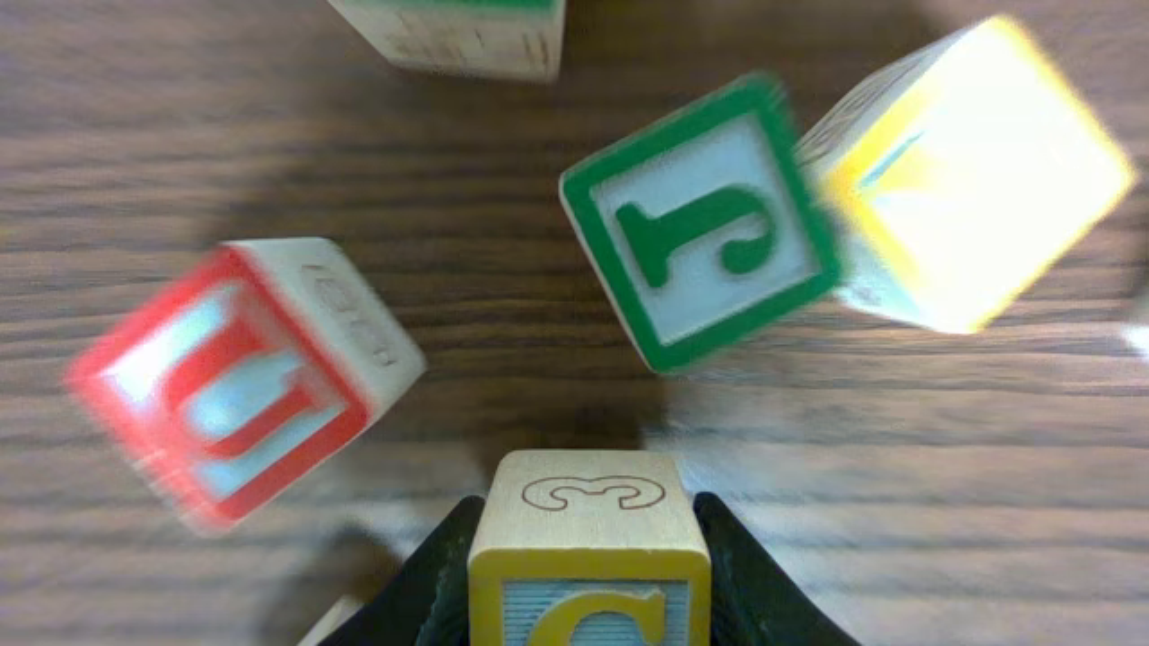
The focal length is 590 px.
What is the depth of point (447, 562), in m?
0.070
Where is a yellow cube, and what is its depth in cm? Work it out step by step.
Pixel: (587, 564)
Endpoints: (473, 548), (706, 548)
Apparent size = 706 - 473 = 233 px
Actual size ≈ 2.9 cm
Depth = focal length * actual size / apparent size = 590 * 2.9 / 233 = 7.3 cm
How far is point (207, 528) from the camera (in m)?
0.111
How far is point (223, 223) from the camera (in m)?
0.102
